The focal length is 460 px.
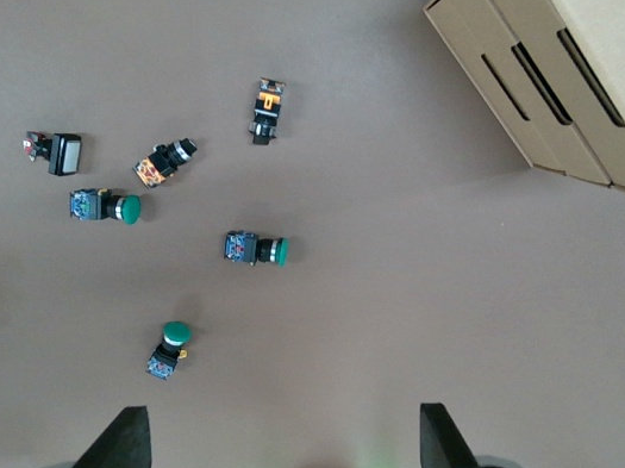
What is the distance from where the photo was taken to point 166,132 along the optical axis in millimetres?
580

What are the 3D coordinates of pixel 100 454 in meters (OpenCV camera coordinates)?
(-0.055, 0.057, 0.118)

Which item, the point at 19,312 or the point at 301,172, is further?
the point at 19,312

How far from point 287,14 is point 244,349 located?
444 mm

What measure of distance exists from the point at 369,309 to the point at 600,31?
42.5 centimetres

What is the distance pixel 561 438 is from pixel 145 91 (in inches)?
30.76

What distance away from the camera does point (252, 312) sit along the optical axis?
0.65 metres

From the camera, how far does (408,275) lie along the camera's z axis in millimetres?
630

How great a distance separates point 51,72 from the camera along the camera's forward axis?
22.08 inches

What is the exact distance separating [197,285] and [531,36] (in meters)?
0.48

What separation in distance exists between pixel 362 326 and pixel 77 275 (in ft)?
1.31

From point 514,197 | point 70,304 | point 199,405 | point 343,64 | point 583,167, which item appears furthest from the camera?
point 199,405

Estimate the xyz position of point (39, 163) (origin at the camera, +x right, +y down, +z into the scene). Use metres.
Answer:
(-0.349, -0.090, 0.590)

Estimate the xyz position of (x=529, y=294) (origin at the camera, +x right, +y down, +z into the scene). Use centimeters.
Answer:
(30.3, 8.5, 63.7)

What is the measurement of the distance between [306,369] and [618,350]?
457 mm

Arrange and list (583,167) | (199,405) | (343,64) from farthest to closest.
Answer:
(199,405), (343,64), (583,167)

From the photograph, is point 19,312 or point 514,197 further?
point 19,312

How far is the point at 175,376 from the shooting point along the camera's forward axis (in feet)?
2.20

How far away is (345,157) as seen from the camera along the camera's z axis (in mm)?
589

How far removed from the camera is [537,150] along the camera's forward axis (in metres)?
0.53

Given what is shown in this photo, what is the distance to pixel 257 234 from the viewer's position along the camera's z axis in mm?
615

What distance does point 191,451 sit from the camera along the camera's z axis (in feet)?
2.32

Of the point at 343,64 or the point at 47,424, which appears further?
the point at 47,424
